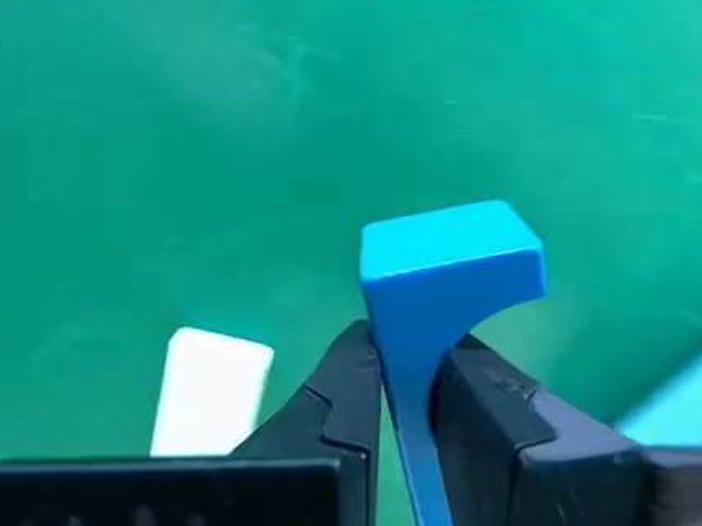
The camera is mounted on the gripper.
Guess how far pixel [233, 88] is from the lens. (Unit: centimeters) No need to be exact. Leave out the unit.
16
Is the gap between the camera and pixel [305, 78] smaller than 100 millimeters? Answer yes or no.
No
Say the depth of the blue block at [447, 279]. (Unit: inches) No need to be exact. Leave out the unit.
3
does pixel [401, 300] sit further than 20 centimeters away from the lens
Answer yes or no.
No
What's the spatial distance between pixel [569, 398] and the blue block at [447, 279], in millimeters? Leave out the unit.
124
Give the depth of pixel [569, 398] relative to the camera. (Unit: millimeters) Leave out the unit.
186
